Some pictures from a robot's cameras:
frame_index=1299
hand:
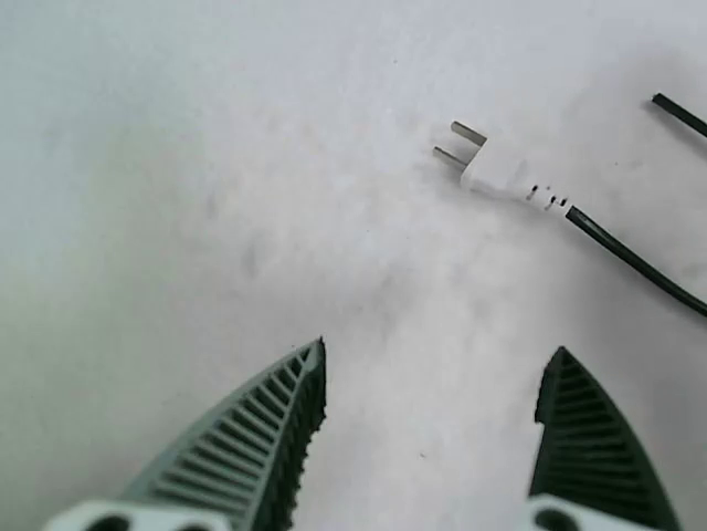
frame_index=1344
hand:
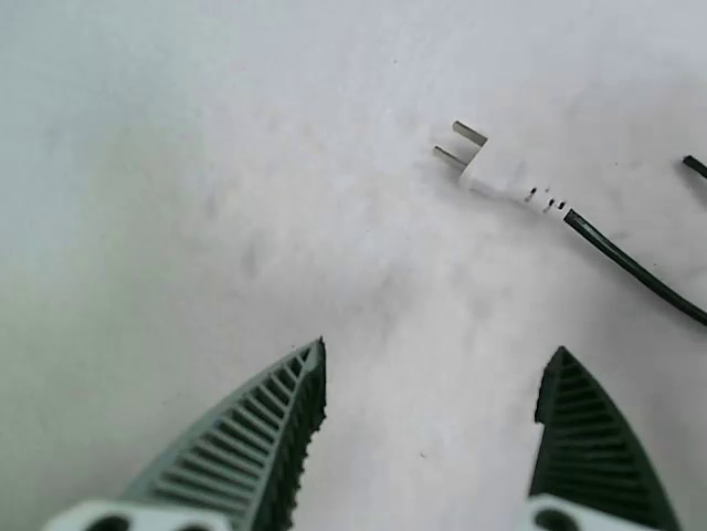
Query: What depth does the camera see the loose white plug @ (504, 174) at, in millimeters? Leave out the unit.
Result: 161
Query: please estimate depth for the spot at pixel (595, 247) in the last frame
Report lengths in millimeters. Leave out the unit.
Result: 162
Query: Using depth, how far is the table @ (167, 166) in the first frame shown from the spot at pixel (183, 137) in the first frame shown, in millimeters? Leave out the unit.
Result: 12
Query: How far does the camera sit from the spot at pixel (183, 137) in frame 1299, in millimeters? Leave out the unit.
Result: 178
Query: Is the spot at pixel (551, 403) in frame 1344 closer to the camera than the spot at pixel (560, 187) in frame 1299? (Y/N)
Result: Y
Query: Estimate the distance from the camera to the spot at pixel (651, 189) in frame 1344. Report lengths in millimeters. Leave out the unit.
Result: 166
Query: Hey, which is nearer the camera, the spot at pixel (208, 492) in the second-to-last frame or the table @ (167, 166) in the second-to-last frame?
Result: spot at pixel (208, 492) in the second-to-last frame
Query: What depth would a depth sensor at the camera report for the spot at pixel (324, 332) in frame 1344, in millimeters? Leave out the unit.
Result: 162
